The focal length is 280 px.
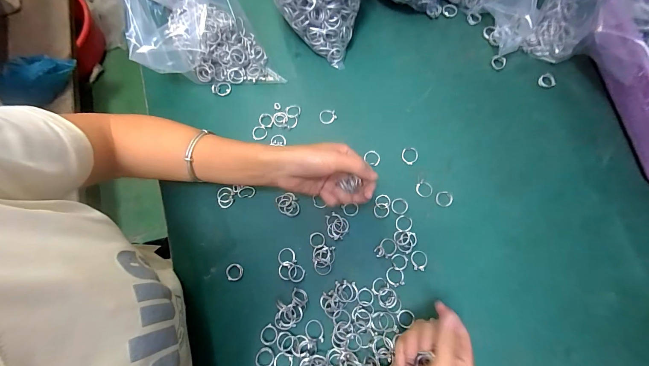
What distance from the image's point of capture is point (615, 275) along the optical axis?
32.4 cm

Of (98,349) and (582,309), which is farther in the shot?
(582,309)

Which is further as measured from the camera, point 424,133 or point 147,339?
point 424,133

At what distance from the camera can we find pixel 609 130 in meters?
0.376

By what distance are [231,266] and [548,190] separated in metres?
0.416

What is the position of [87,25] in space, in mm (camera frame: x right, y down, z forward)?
(-1067, -710, 1244)

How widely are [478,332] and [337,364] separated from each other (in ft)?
0.557

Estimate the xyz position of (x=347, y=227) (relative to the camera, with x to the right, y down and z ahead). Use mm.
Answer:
(29, 57, 357)

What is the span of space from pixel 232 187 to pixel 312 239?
0.424 feet

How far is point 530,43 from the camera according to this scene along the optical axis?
419 millimetres

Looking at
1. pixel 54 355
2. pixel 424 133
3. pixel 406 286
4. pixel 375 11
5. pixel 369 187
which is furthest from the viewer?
pixel 375 11

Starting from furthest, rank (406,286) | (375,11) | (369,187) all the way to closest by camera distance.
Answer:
(375,11)
(406,286)
(369,187)

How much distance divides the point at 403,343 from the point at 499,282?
15.7cm

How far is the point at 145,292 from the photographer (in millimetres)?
219

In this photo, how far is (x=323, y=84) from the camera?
42.1 centimetres

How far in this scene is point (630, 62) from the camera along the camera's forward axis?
335mm

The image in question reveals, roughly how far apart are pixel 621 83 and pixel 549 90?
2.83 inches

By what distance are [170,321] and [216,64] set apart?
0.349 metres

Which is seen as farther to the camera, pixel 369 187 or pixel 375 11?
pixel 375 11

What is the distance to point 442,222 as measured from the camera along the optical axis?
35.7 centimetres

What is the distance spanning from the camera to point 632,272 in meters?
0.322

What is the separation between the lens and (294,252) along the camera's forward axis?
0.351 metres

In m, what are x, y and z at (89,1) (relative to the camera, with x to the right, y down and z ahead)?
(-1.176, -0.906, 1.386)
